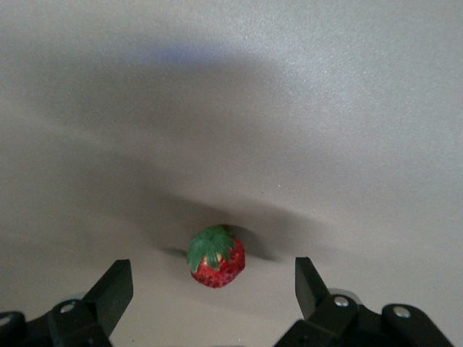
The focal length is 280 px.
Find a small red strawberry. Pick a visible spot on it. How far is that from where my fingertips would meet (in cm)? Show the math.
Where the fingertips would meet: pixel (214, 276), depth ≈ 16.4 cm
Small red strawberry: pixel (215, 253), depth ≈ 14.4 cm
Ahead = object depth - fingertip depth = 14.4 - 16.4 = -2.0 cm
Right of the fingertips ≈ 0.2 cm
Down from the fingertips ≈ -1.9 cm
Total distance = sqrt(ahead^2 + right^2 + down^2) = sqrt((-2.0)^2 + 0.2^2 + (-1.9)^2) = 2.8 cm
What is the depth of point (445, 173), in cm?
15.0
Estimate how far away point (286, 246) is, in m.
0.16
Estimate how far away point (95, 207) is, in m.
0.16
